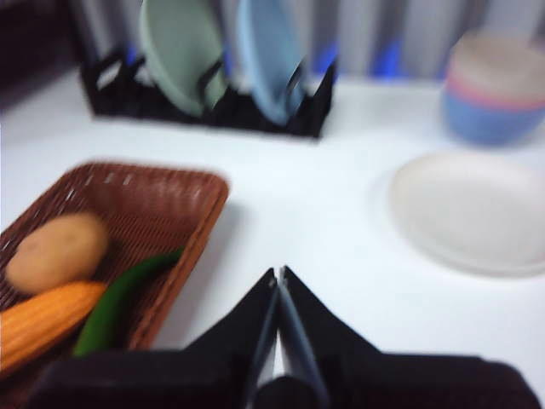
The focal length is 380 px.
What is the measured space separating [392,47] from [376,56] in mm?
31

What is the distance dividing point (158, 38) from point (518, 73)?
515 mm

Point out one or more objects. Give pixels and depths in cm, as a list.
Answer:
- corn (43, 322): 30.7 cm
- cucumber (120, 298): 33.0 cm
- basket (146, 205): 45.8 cm
- potato (59, 250): 34.4 cm

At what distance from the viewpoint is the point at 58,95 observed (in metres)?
0.76

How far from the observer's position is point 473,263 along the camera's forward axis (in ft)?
1.26

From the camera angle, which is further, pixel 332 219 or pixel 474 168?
pixel 474 168

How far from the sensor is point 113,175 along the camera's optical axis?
449 millimetres

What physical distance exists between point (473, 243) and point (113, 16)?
778mm

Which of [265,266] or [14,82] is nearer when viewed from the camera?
[265,266]

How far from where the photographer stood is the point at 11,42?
2.362 ft

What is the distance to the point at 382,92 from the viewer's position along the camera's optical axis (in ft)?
2.37

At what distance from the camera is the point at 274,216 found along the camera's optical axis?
47.2 centimetres

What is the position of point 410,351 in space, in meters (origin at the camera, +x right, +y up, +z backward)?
(0.113, -0.127, -0.332)

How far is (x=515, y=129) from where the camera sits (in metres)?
0.51

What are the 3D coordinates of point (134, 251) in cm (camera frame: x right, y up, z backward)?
(-15.6, -5.2, -41.7)

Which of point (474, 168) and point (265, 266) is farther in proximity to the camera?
point (474, 168)

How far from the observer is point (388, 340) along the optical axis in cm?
34.0

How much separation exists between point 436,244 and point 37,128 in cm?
65.8
